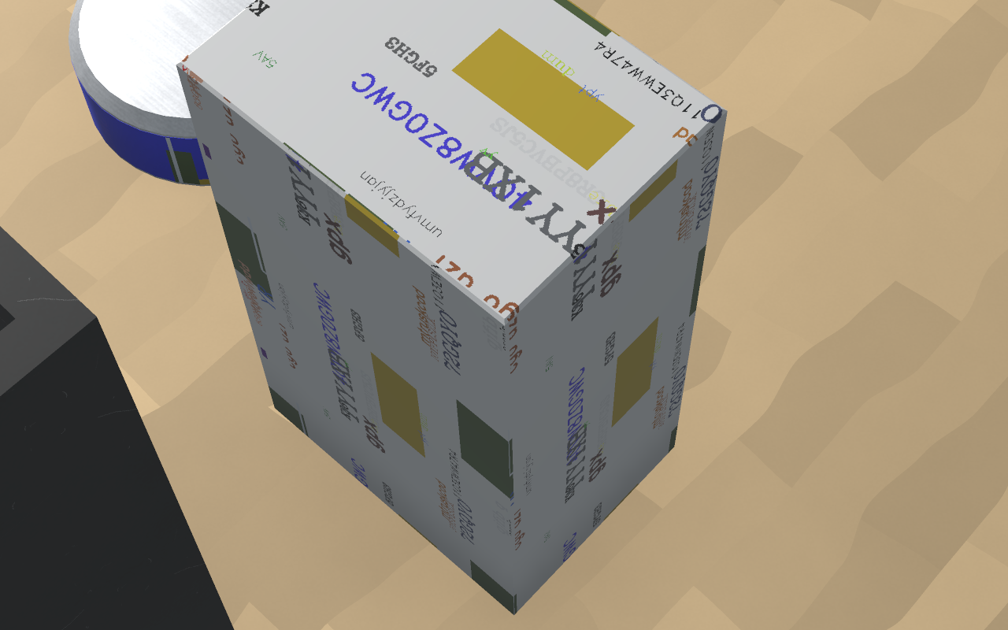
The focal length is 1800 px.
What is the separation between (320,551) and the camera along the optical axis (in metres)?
0.51

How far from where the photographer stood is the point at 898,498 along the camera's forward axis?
0.51 m

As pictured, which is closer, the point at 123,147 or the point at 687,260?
the point at 687,260

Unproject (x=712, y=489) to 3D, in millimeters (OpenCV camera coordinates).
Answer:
(60, 50, 515)

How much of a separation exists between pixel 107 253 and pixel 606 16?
0.18 metres

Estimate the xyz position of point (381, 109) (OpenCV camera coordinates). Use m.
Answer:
(-0.026, -0.043, 0.377)

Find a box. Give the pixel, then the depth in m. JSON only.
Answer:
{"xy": [464, 254], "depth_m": 0.359}

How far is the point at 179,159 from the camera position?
0.55 metres

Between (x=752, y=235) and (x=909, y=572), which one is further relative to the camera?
(x=752, y=235)

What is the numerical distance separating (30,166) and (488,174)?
0.25 metres

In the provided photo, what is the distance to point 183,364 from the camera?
53.8 cm

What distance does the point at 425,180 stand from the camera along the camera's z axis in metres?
0.37

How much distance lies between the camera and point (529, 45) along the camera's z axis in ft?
1.26

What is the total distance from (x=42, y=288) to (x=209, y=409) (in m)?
0.24

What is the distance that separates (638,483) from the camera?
51.5cm

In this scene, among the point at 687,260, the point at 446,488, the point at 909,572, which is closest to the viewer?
the point at 687,260

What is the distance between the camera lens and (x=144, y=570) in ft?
1.21

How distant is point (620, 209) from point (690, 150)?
0.02 m
